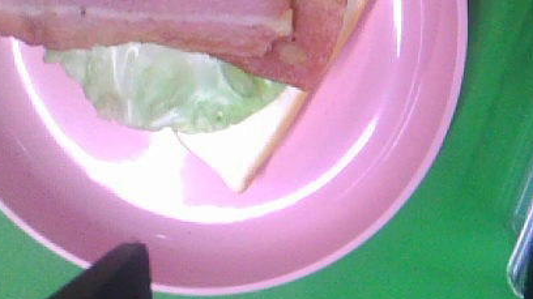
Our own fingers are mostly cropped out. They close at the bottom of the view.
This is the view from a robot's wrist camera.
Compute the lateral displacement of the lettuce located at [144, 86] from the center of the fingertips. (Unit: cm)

7.0 cm left

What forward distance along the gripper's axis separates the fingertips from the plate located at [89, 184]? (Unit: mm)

147 mm

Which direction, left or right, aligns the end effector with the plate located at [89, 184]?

left

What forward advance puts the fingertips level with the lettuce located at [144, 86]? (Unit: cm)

13.5 cm

